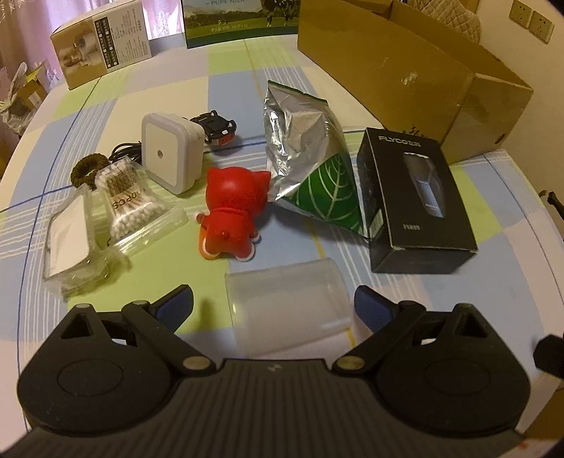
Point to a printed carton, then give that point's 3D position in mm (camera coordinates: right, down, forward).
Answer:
(102, 42), at (-311, -328, 310)

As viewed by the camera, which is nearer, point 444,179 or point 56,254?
point 56,254

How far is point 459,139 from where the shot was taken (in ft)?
0.723

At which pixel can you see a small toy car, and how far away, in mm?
(215, 130), 239 mm

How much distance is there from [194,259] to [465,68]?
0.279 meters

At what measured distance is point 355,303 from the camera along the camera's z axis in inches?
5.23

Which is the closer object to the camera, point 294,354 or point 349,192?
point 294,354

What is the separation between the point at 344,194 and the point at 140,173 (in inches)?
7.80

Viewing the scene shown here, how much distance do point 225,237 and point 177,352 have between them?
0.377 ft

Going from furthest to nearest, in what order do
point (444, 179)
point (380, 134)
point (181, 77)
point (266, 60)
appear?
point (266, 60), point (181, 77), point (380, 134), point (444, 179)

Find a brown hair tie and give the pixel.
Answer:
(88,169)

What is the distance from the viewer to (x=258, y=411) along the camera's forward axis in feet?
0.146

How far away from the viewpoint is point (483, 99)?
17.3cm

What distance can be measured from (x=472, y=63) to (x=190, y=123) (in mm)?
433

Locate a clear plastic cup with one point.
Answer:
(287, 312)

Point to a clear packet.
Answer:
(71,240)

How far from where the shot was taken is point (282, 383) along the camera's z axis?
0.054 metres

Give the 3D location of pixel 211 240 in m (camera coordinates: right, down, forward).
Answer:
(-0.044, 0.011, 0.178)

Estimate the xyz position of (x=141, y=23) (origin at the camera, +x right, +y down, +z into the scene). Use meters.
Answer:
(-0.240, -0.363, 0.321)

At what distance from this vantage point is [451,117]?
0.626ft

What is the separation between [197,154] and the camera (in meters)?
0.210

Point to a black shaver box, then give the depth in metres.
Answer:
[412, 201], 0.174 metres

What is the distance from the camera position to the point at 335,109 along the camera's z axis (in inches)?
12.07
